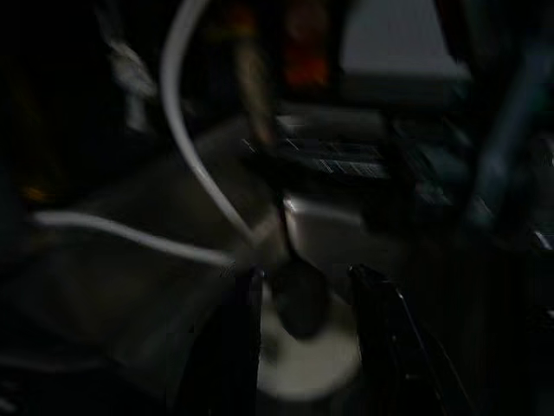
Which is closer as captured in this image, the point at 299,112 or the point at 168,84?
the point at 168,84

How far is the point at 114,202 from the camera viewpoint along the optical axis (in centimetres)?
37.7

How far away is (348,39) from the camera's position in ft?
2.386

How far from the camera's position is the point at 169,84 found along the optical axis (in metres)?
0.324

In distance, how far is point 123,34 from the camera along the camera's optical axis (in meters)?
0.399

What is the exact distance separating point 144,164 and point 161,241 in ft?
0.331

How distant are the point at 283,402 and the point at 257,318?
33.9 cm

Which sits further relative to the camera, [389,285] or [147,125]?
[147,125]

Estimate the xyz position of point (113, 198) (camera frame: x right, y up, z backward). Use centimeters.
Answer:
(-18.0, 1.0, -37.7)

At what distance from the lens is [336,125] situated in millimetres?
582

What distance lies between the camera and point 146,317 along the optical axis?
420mm

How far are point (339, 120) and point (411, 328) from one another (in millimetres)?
535

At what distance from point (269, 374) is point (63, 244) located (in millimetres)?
260

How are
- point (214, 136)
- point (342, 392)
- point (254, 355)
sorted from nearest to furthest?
1. point (254, 355)
2. point (342, 392)
3. point (214, 136)

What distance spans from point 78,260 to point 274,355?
0.246 m

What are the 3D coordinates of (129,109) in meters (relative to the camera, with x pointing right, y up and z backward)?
(-0.181, 0.117, -0.418)

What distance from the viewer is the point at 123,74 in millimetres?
406

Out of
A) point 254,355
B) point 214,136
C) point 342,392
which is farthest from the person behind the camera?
point 214,136

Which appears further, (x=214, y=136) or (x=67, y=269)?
(x=214, y=136)

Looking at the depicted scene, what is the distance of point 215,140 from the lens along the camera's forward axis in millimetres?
504

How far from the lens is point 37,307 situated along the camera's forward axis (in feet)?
0.894

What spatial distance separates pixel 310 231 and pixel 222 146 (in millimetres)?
208

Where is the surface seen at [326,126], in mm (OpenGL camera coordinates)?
(77, 135, -589)
